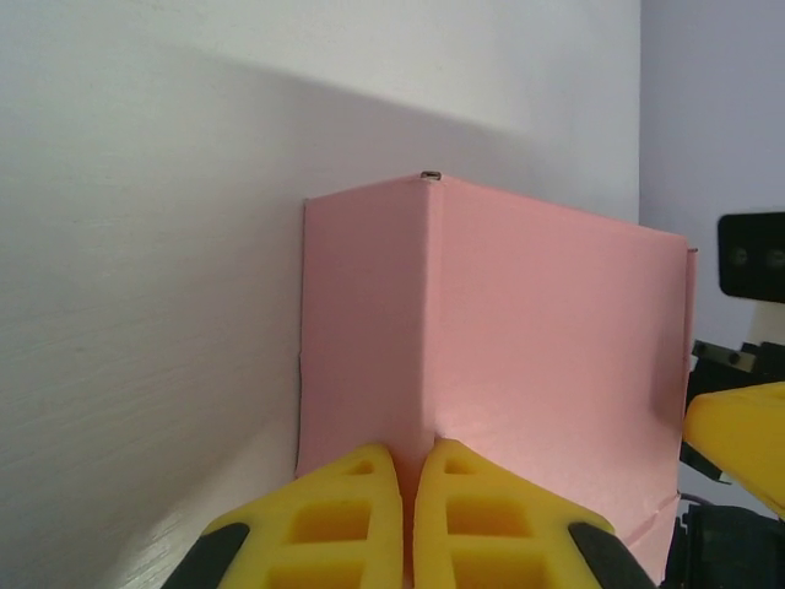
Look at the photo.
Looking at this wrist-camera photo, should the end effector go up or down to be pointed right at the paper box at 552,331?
Up
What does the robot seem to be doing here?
It seems to be gripping or handling a pink box with its fingers.
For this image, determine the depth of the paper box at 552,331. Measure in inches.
About 5 in
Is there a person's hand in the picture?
No, there isn't.
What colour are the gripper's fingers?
Yellow.
